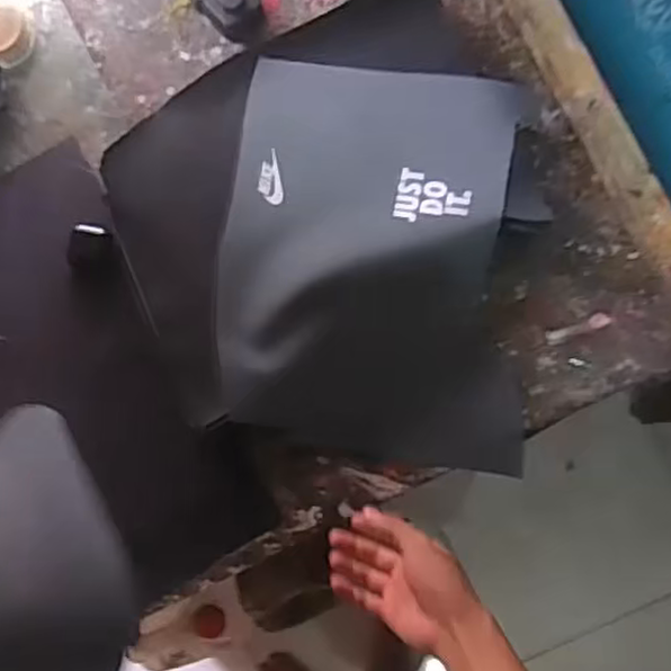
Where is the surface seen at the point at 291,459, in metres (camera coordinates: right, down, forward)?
(-0.044, 0.121, 0.721)

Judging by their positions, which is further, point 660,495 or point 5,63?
point 660,495

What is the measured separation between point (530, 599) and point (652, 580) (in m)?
0.179

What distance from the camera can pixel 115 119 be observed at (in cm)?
78.0

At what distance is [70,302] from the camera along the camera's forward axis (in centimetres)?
76.2

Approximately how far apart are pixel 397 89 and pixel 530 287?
0.226m

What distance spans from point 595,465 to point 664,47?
2.205 ft

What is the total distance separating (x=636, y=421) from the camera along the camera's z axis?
1259mm

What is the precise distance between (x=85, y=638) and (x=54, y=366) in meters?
0.309

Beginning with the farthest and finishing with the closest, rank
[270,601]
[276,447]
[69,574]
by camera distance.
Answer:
[270,601] > [276,447] > [69,574]

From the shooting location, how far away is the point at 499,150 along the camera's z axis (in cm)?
73.2

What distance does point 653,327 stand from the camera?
750 mm

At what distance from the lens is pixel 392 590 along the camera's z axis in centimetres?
62.7

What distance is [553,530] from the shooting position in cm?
123.4

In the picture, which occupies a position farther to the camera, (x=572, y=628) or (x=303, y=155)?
(x=572, y=628)

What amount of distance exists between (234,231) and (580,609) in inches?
33.59

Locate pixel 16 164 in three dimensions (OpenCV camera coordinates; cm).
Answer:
(-32.5, -17.3, 75.8)

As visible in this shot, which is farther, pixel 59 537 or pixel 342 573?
pixel 342 573

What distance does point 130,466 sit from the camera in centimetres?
73.3

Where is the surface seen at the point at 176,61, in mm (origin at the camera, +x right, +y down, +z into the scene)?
(-166, -279, 798)

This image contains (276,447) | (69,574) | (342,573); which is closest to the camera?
(69,574)

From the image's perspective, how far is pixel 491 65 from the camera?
81.4cm

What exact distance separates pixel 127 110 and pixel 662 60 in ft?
1.679
